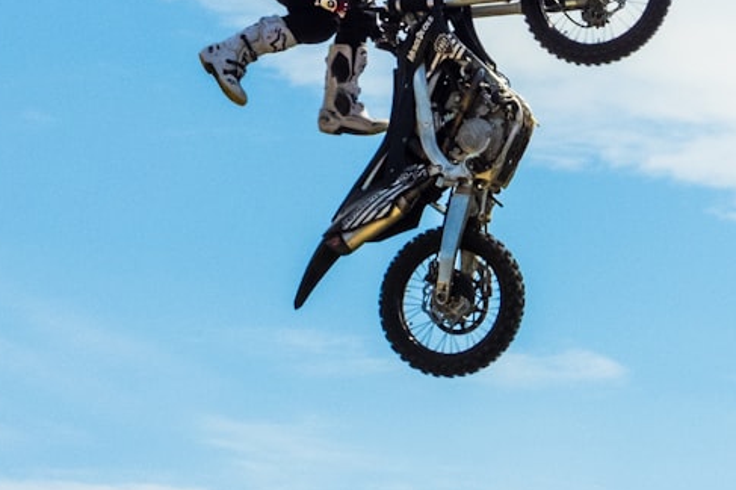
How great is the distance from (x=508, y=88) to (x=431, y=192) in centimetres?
127

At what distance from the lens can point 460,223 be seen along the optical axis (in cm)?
2014

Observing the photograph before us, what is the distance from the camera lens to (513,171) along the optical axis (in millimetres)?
20492

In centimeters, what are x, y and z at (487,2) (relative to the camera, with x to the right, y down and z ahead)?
(118, -240, 2082)

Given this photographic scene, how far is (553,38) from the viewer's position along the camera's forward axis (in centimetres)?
2087

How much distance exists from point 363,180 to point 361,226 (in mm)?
529

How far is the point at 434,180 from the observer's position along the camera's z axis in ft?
67.2

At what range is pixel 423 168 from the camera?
20.6m

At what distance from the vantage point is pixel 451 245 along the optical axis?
20104 millimetres

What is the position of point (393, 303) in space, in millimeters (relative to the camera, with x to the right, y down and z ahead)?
(249, 566, 20501)

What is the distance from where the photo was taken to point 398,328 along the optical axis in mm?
20462

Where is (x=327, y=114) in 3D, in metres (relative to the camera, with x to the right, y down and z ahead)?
(-0.41, -1.33, 21.31)

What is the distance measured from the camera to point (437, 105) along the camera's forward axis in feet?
68.1

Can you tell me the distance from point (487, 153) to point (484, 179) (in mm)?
257

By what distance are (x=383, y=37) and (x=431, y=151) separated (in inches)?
51.1

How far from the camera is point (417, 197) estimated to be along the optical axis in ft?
67.2

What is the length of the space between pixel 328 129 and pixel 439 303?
2.37m

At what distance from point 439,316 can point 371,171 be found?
1.64 m
